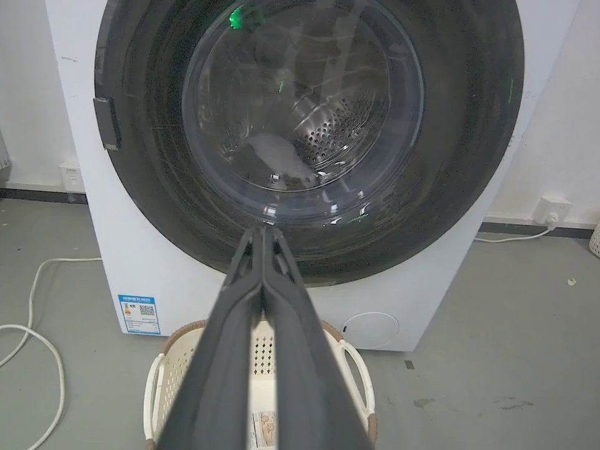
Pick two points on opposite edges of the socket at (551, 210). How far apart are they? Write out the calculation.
Actual size ≈ 10.5 cm
Opposite edges: (545, 224), (559, 196)
Apparent size = √((559 - 545)² + (224 - 196)²) = 31 px
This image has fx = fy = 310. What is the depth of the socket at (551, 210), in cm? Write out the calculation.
Depth = focal length · actual size / apparent size = 310 · 10.5 / 31 = 105.0 cm
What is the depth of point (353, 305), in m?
0.566
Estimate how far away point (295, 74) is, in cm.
40.5
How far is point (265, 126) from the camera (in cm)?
44.2
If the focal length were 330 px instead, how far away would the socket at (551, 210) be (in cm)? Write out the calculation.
Depth = focal length · actual size / apparent size = 330 · 10.5 / 31 = 111.8 cm
